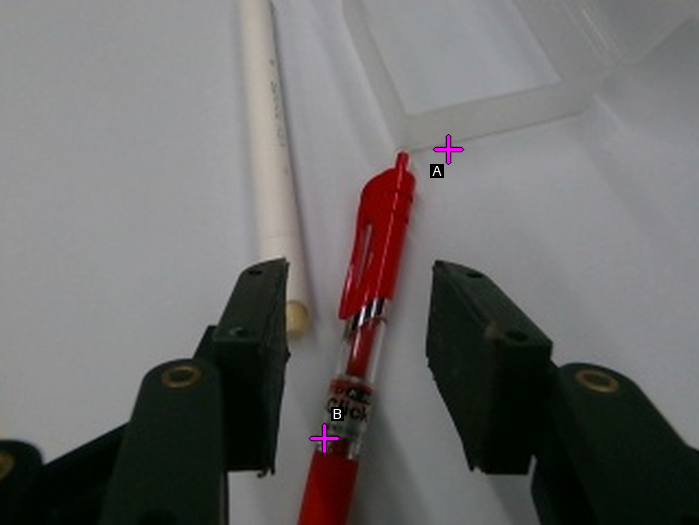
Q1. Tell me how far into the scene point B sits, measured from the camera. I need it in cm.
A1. Looks like 12.3 centimetres.

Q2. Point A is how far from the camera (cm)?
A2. About 16.7 centimetres.

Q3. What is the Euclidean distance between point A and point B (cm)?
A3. The distance is about 10.3 centimetres.

